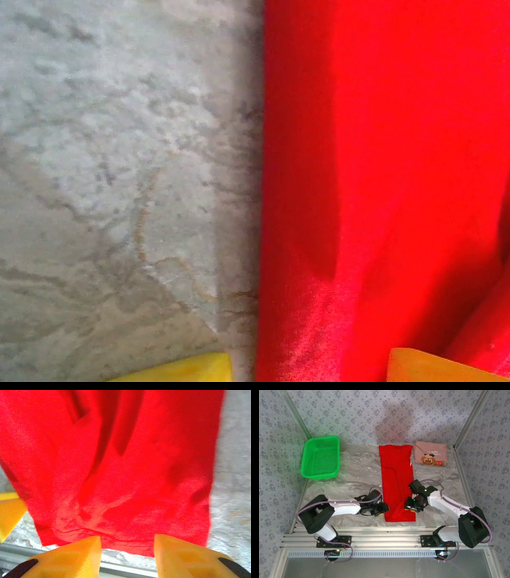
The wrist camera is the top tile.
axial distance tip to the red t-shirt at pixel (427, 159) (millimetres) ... 32
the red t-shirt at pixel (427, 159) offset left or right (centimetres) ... 3 to the right
